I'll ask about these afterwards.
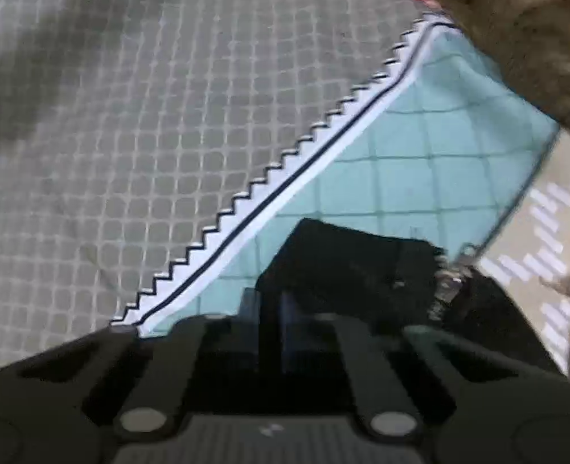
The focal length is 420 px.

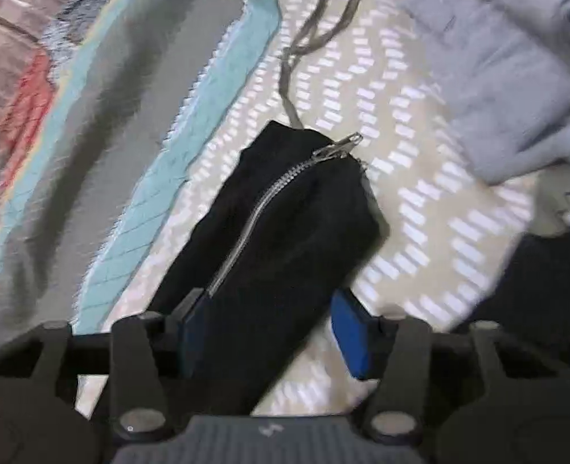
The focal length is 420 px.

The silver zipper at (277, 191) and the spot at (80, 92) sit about 40 centimeters from each other.
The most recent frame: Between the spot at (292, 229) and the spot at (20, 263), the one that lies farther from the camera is the spot at (20, 263).
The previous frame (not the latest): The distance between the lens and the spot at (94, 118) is 16 centimeters.
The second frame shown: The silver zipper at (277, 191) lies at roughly 20 centimeters from the camera.
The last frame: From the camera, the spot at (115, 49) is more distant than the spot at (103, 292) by 13 centimeters.
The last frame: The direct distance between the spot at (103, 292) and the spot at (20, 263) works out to 28 centimeters.
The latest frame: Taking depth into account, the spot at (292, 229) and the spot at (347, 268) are 4 centimeters apart.
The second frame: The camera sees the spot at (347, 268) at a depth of 16 centimeters.
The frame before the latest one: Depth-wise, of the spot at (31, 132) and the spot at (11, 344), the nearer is the spot at (11, 344).
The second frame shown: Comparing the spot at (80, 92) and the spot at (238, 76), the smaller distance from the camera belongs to the spot at (238, 76).
